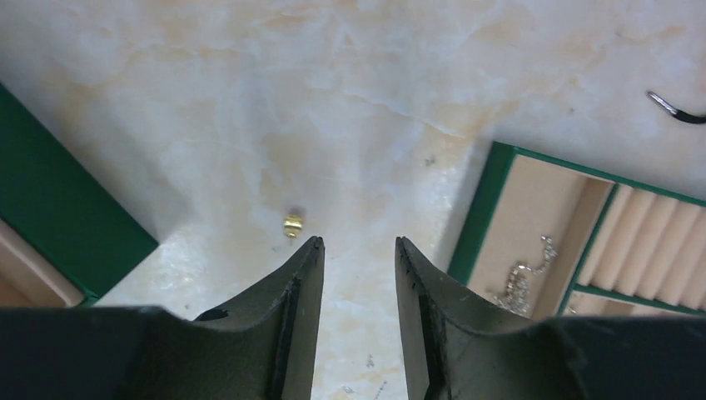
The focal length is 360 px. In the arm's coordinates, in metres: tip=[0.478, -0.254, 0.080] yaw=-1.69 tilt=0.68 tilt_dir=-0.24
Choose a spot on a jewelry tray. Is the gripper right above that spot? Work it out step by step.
Jewelry tray: at (623, 227)
Where the gripper would land: (349, 213)
Gap right in the image ~ 0.157 m
Gap up in the image ~ -0.007 m
Image right, in the arm's axes = (cos(yaw), sin(yaw)) = (cos(-1.69), sin(-1.69)) = (-0.119, -0.993)
Image up, in the arm's axes = (-sin(yaw), cos(yaw)) = (0.993, -0.119)
Move = gap right * image right + gap up * image up = 0.157 * (-0.119, -0.993) + (-0.007) * (0.993, -0.119) = (-0.026, -0.155) m
Goal = tip + move = (0.478, -0.254) + (-0.026, -0.155) = (0.452, -0.409) m
Distance to move = sqrt((-0.026)**2 + (-0.155)**2) = 0.157 m
Lined up (within 0.02 m)? 0.157 >= 0.02, so no
